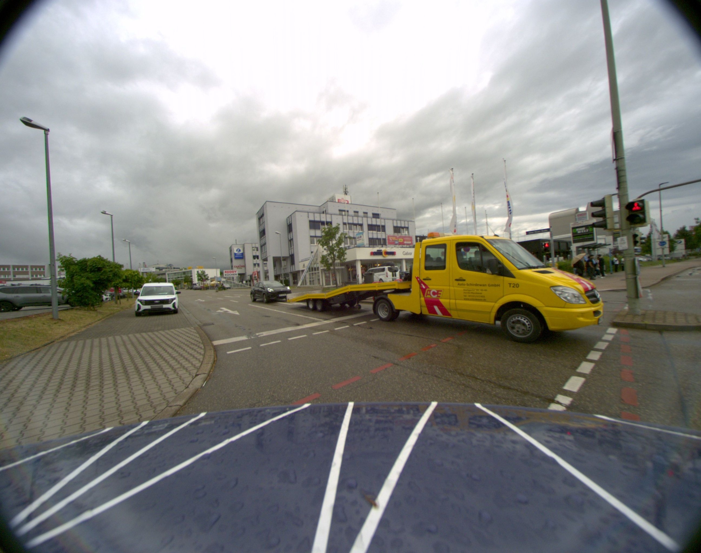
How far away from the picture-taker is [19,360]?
559 cm

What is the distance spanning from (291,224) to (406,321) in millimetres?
44396

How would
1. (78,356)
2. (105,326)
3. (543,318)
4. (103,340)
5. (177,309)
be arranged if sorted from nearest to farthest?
(543,318)
(78,356)
(103,340)
(105,326)
(177,309)

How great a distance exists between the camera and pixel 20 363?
5.38m

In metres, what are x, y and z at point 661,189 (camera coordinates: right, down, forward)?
(17.20, -4.99, 13.68)

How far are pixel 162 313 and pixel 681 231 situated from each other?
12743 centimetres

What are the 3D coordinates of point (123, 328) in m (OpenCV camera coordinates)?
(-9.09, 1.95, 9.79)

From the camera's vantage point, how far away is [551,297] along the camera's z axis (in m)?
4.43

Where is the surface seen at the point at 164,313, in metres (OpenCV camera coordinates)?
(-9.76, 1.77, 12.85)

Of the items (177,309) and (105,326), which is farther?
(177,309)

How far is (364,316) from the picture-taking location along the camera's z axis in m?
9.10

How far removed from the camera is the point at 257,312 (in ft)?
43.0

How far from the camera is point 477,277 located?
5049 millimetres

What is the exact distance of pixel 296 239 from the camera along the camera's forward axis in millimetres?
46353

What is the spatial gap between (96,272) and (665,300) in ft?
82.4

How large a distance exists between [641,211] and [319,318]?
9.29 m

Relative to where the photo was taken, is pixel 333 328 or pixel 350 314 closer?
pixel 333 328

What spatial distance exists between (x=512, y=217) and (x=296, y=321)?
19405 millimetres

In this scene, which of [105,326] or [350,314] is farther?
[105,326]

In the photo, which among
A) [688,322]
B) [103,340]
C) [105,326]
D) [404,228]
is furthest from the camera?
[404,228]

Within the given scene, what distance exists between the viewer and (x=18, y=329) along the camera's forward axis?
24.7 feet

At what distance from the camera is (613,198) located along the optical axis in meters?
5.95

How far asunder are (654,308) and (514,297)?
6472mm
